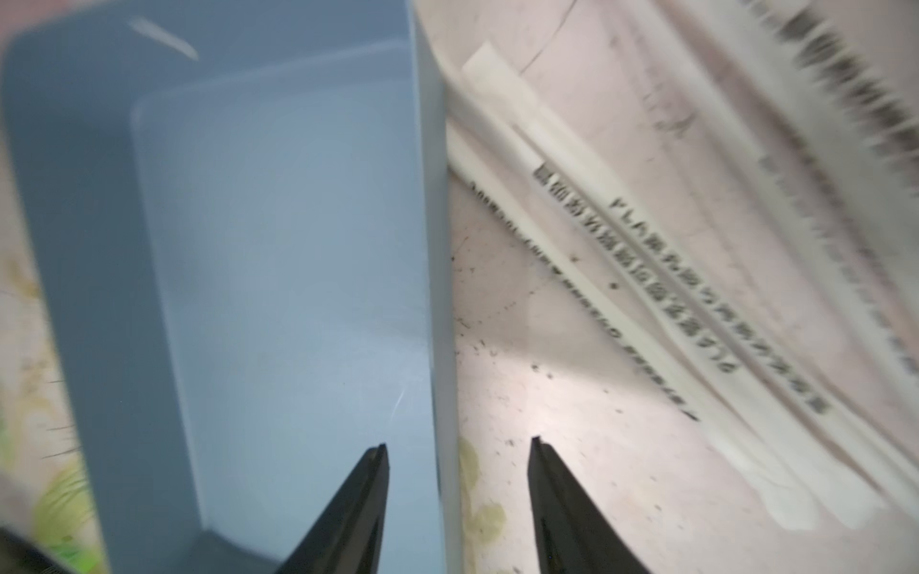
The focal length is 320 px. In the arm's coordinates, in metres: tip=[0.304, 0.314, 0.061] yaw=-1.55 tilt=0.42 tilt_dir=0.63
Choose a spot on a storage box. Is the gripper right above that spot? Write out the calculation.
Storage box: pixel (278, 248)
Going straight down, the gripper lands at: (482, 397)
Error right in the picture ≈ -0.093 m
Error up in the picture ≈ 0.059 m
Picture right, in the arm's axes = (cos(yaw), sin(yaw)) = (cos(-1.55), sin(-1.55)) = (0.021, -1.000)
Picture up, in the arm's axes = (-sin(yaw), cos(yaw)) = (1.000, 0.021)
Move = error right × picture right + error up × picture up = -0.093 × (0.021, -1.000) + 0.059 × (1.000, 0.021) = (0.057, 0.094) m
Goal = tip + move = (0.304, 0.314) + (0.057, 0.094) = (0.361, 0.408) m
Distance to move = √(0.057² + 0.094²) = 0.110 m
Lined up (within 0.02 m)? 0.110 ≥ 0.02, so no
